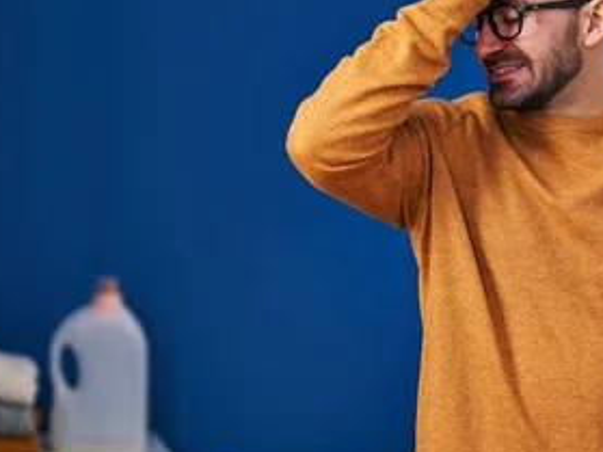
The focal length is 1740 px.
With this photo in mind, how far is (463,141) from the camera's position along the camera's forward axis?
2.03 meters

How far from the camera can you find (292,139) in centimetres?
192

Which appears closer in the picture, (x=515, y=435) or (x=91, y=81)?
(x=515, y=435)

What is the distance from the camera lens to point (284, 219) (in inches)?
146

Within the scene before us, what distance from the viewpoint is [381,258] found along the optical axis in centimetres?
374

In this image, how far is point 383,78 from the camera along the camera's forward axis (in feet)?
6.13

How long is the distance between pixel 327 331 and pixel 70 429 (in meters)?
0.64

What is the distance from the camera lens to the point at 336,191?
1971 mm

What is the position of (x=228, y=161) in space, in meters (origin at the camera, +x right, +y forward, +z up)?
(-0.15, 3.68, 0.14)

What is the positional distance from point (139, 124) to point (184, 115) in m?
0.10

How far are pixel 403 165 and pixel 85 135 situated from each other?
1.73 m

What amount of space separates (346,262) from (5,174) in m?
0.74

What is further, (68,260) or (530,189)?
(68,260)

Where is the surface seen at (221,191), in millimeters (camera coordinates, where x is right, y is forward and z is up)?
(-169, 3684, 73)

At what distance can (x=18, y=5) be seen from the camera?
359 centimetres

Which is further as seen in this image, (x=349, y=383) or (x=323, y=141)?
(x=349, y=383)

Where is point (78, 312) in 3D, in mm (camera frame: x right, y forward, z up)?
(-446, 3503, -174)

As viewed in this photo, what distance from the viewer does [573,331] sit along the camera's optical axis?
195 centimetres

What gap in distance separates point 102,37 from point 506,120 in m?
1.71

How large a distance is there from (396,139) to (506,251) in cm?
18

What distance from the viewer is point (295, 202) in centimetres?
370
